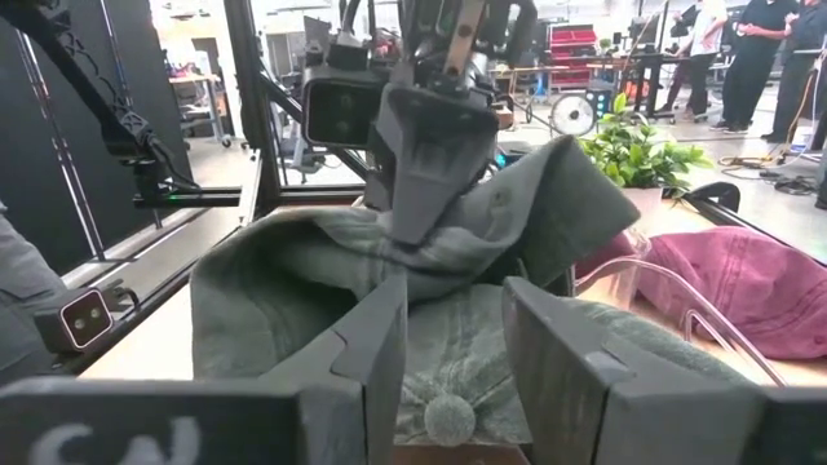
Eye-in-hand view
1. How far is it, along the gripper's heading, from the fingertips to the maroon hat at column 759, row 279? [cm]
Around 23.9 cm
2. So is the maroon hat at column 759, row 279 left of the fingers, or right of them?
Right
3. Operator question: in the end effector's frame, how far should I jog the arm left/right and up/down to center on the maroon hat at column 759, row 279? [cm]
Right 29.9 cm, down 11.4 cm
